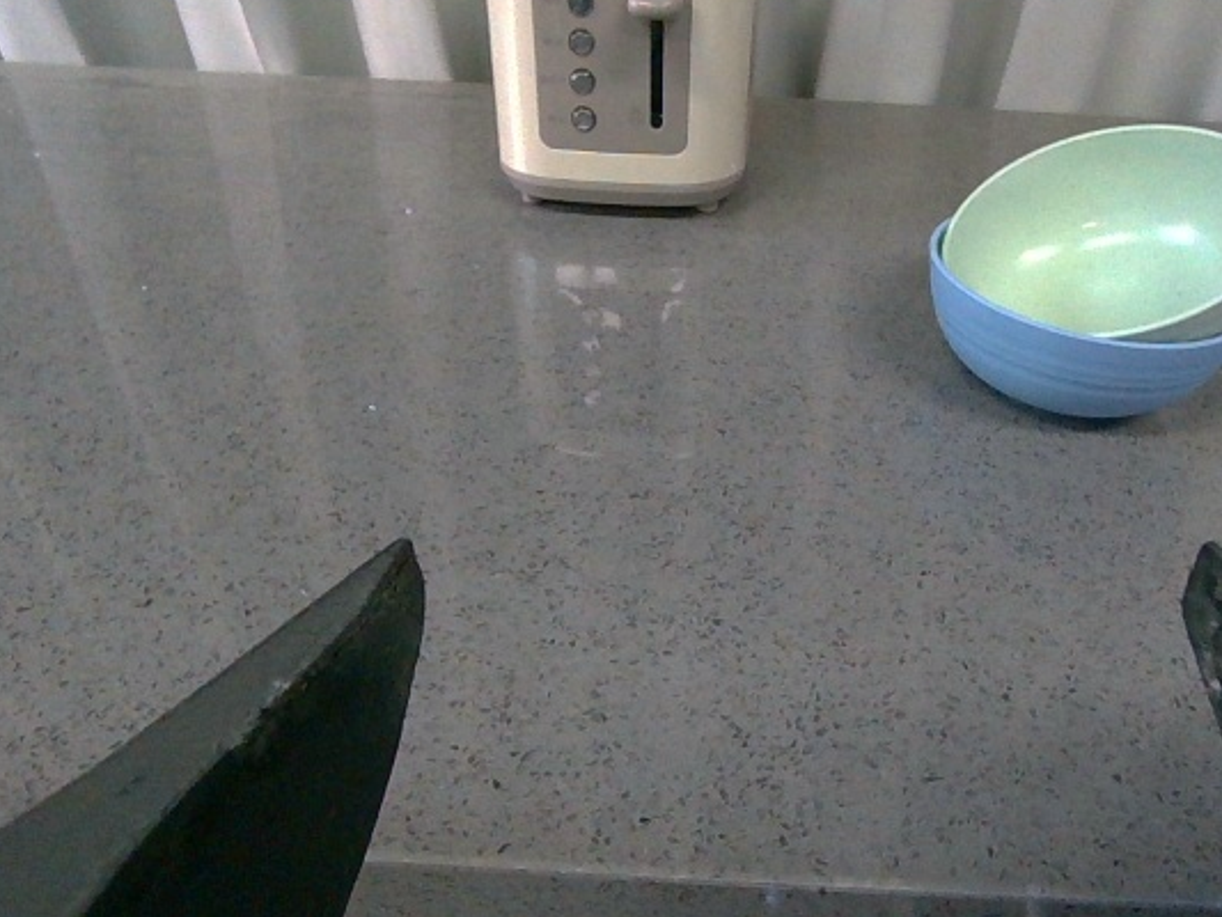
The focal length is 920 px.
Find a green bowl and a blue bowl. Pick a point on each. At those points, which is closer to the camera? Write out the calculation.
Green bowl: at (1140, 232), depth ≈ 42.6 cm
Blue bowl: at (1060, 370), depth ≈ 36.4 cm
Comparison: 36.4 < 42.6
Closer to the camera: blue bowl
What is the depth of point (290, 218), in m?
0.547
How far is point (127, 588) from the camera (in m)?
0.293
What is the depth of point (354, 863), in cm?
8.6
